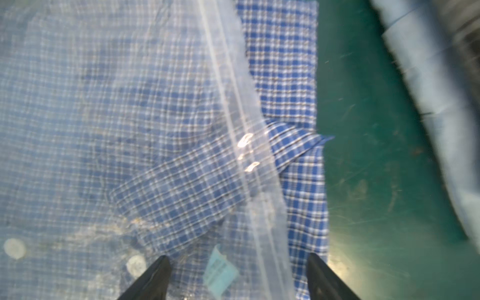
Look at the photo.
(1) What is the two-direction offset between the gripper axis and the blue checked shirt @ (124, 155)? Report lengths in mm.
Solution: Left by 73 mm and up by 37 mm.
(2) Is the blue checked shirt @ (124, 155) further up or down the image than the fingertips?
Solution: Up.
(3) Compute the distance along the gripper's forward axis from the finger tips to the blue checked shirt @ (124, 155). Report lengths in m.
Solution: 0.033 m.
